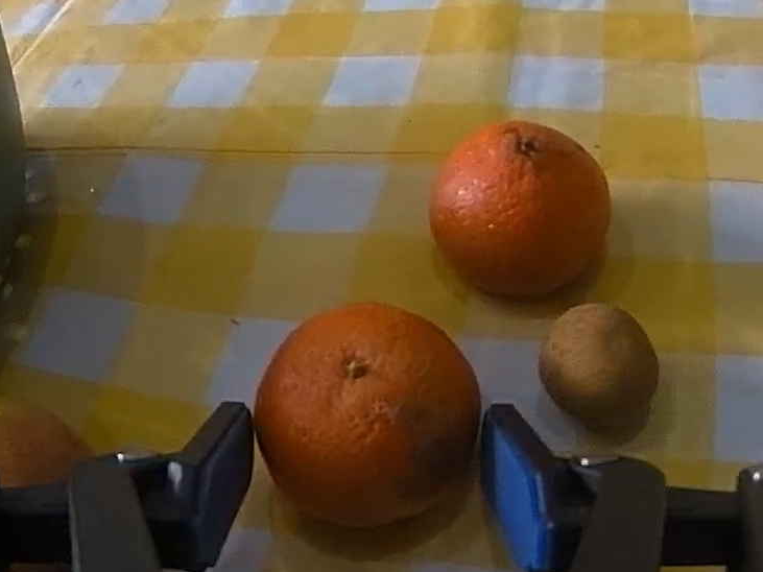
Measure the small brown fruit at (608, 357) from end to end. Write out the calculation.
True size ≈ 2.4 cm
Opposite edges: (569, 413), (635, 321)
Size in pixels = √((635 - 569)² + (413 - 321)²) = 113 px
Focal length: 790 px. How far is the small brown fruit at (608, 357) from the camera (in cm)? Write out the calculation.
Distance from the camera = focal length · true size / size in pixels = 790 · 2.4 / 113 = 16.8 cm
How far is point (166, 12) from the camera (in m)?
0.33
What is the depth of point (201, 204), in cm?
24.2
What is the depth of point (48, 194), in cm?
26.3
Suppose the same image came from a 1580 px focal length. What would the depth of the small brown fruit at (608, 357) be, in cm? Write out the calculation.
Distance from the camera = focal length · true size / size in pixels = 1580 · 2.4 / 113 = 33.6 cm
